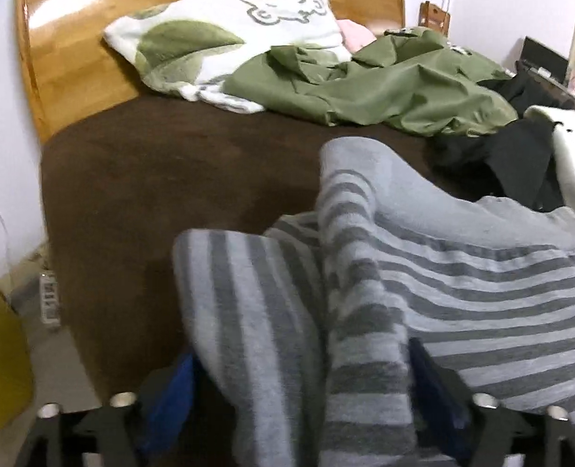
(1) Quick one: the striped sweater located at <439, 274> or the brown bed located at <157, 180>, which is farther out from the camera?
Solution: the brown bed
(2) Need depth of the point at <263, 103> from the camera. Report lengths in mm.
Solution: approximately 461 mm
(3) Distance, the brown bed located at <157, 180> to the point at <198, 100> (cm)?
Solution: approximately 28.9 cm
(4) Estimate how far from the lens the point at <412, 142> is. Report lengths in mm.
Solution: approximately 410 mm
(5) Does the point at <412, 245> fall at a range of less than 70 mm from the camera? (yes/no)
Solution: no
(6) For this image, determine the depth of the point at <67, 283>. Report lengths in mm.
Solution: approximately 192 mm
